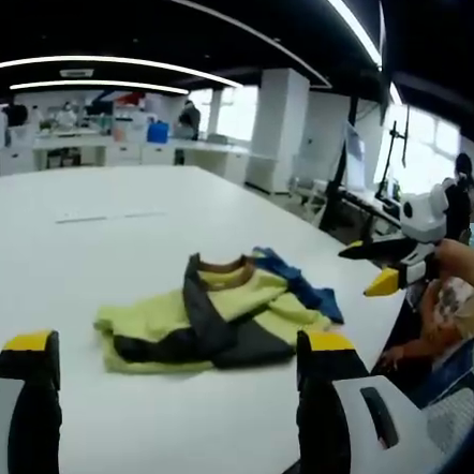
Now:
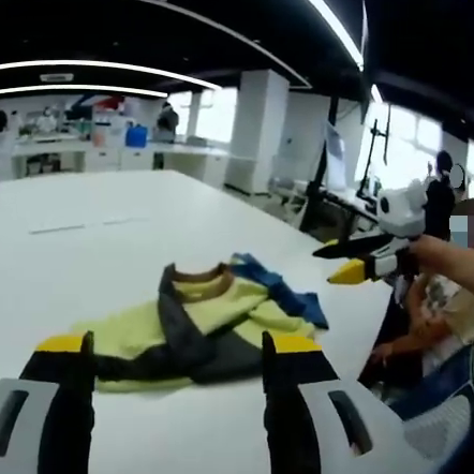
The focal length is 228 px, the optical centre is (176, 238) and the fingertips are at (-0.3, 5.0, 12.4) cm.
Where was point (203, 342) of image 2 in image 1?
[225, 328]
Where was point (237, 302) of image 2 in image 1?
[258, 293]
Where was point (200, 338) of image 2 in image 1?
[222, 325]
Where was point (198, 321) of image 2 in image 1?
[221, 308]
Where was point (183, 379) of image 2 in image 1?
[205, 362]
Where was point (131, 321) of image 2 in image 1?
[156, 305]
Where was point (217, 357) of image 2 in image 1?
[238, 344]
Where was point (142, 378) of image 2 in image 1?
[166, 360]
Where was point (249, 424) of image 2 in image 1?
[268, 409]
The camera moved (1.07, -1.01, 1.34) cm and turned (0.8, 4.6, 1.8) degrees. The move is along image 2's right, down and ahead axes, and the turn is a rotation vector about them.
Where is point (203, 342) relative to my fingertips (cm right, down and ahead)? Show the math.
Match in image 1: (225, 328)
Lens distortion: too large to triangulate
Estimated depth ≈ 23.6 cm
Right of the camera ≈ 3.0 cm
Down from the camera ≈ 11.6 cm
From the fingertips = (right, down, depth) − fingertips = (3.0, 11.6, 23.6) − (-0.3, 5.0, 12.4) = (3.3, 6.6, 11.2) cm
Between the fingers? no
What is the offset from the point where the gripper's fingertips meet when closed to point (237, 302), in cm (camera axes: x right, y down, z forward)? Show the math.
Match in image 1: (258, 293)
Lens distortion: small
With the camera's turn undone = (258, 293) rotated by (-0.8, -4.6, -1.8) degrees = (240, 293)
Parallax in y = 293 − 302 = -9 px, too small to triangulate
Estimated depth ≈ 31.2 cm
Right of the camera ≈ 8.8 cm
Down from the camera ≈ 9.3 cm
From the fingertips = (right, down, depth) − fingertips = (8.8, 9.3, 31.2) − (-0.3, 5.0, 12.4) = (9.1, 4.3, 18.8) cm
Between the fingers? no
